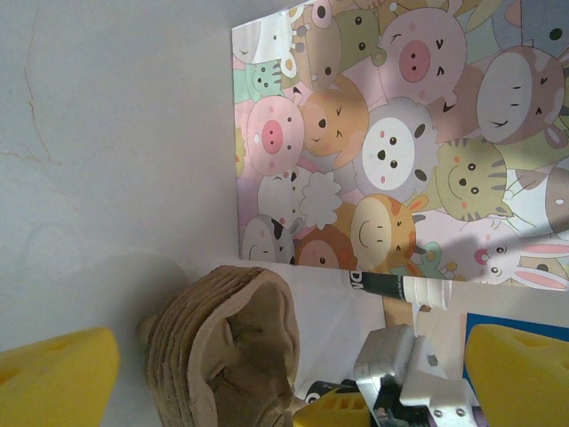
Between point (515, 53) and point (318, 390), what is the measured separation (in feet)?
1.235

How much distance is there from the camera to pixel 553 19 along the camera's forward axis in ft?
0.616

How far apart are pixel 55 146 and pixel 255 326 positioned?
0.172 m

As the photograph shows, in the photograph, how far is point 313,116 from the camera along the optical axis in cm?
28.0

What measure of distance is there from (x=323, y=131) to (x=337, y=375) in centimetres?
39.1

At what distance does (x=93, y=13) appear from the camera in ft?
0.673

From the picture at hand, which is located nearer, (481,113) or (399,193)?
(481,113)

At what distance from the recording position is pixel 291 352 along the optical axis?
263mm

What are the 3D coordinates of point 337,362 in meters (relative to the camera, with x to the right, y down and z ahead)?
(0.077, 0.220, 0.514)

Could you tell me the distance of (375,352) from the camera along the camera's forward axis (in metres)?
0.176

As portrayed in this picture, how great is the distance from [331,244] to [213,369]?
4.92 inches

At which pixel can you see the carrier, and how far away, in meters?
(227,347), 0.259 meters

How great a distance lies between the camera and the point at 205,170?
28.6 cm

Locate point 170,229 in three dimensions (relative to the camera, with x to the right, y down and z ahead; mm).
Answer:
(-84, 12, 256)

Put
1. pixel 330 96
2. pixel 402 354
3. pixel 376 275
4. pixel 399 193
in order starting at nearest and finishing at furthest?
pixel 402 354
pixel 399 193
pixel 330 96
pixel 376 275

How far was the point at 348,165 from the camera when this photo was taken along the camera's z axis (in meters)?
0.265

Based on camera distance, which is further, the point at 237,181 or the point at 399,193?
the point at 237,181

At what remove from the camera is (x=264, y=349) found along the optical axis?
265 millimetres
